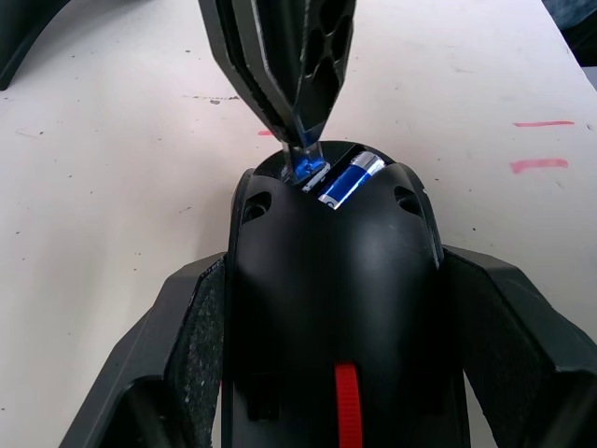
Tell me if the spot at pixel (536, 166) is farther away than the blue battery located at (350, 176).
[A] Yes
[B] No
[A] Yes

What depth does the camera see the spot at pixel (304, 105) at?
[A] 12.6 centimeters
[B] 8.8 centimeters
[B] 8.8 centimeters

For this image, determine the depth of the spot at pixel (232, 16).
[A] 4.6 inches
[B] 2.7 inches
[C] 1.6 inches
[B] 2.7 inches

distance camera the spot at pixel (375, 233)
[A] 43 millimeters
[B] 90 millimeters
[B] 90 millimeters

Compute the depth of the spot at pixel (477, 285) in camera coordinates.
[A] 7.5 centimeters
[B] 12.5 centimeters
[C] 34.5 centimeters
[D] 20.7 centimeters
[A] 7.5 centimeters

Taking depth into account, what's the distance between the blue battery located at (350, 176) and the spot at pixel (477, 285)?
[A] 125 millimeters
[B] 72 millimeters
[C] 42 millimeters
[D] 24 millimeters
[C] 42 millimeters

